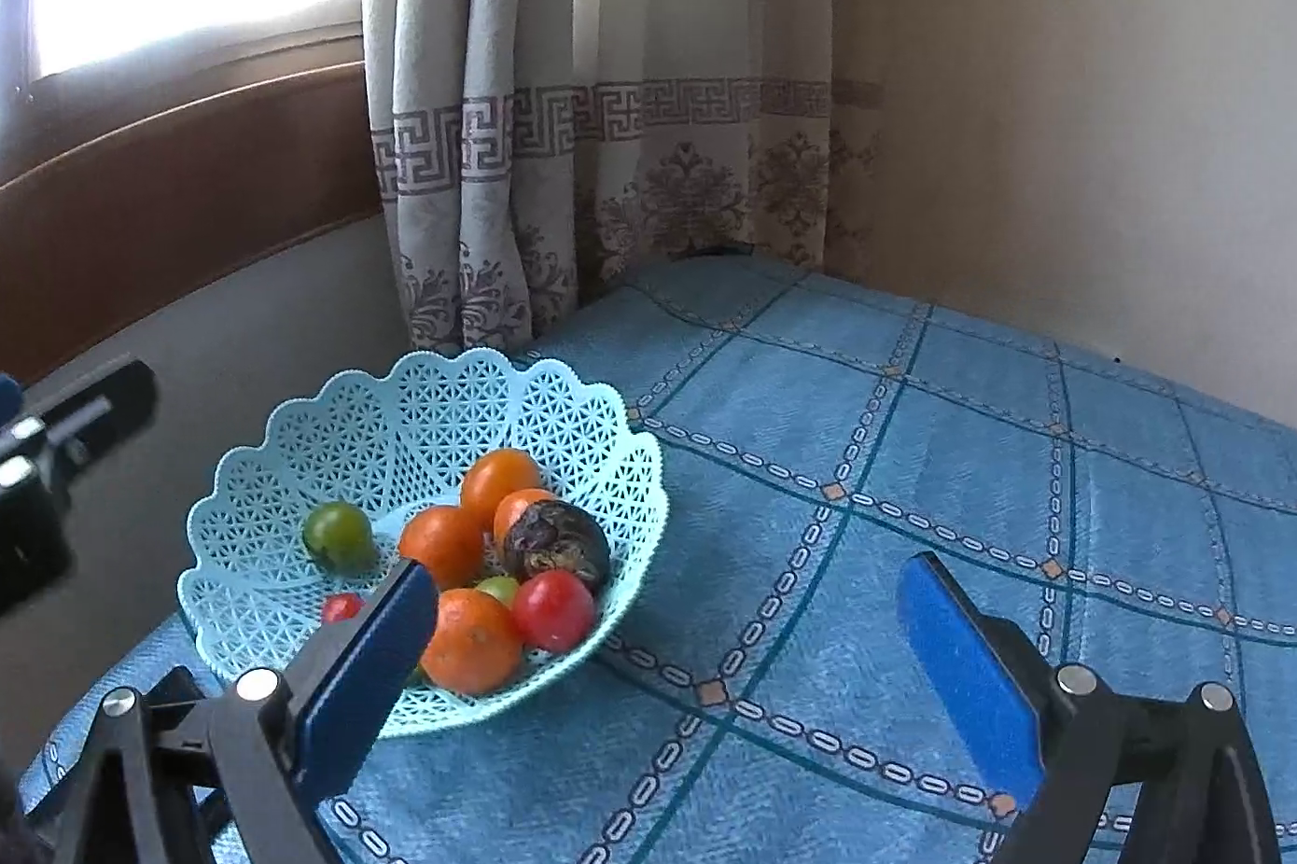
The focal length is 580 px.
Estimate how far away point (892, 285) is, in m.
1.105
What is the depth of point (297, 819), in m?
0.040
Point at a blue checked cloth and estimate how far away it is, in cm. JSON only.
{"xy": [757, 773], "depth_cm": 17.2}
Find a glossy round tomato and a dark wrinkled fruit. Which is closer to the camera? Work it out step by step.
Glossy round tomato: at (555, 605), depth ≈ 18.5 cm
Dark wrinkled fruit: at (555, 533), depth ≈ 20.7 cm
Depths: 18.5 < 20.7
Closer: glossy round tomato
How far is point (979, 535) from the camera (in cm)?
26.2
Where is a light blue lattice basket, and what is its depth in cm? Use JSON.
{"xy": [394, 444], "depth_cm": 29.1}
